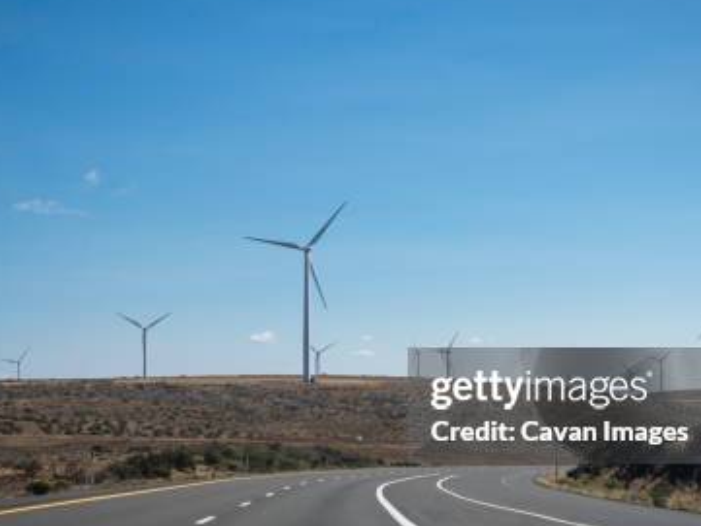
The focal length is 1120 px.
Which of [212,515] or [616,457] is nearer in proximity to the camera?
[212,515]

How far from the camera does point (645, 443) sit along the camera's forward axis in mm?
51981

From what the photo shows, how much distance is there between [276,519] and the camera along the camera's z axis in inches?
850

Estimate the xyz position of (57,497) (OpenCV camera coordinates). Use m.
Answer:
(-7.16, 5.74, 27.00)

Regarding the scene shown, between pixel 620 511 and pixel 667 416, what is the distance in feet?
107

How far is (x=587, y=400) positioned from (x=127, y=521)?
212 ft

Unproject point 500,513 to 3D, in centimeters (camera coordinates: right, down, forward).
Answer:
(326, 548, 2460)

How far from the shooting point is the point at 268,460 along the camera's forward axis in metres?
62.6

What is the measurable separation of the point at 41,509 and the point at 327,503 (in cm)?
812

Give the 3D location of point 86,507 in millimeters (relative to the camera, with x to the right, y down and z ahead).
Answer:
(-5556, 5150, 23274)

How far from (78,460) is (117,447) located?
51.5ft

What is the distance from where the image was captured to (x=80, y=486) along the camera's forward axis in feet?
114

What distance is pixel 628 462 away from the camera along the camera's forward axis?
48.8 m

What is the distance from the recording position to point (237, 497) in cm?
2949

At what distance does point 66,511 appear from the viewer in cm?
2177

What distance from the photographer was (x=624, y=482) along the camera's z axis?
4586cm

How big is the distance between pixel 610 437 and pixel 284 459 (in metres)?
19.0

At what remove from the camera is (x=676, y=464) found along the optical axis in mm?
43020

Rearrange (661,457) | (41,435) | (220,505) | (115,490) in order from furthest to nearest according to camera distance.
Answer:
(41,435), (661,457), (115,490), (220,505)

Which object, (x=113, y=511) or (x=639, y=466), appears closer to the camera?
(x=113, y=511)

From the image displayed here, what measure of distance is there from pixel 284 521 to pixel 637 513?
9965 millimetres

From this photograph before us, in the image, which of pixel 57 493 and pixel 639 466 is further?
pixel 639 466

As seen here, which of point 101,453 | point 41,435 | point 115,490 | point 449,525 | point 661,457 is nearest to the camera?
point 449,525
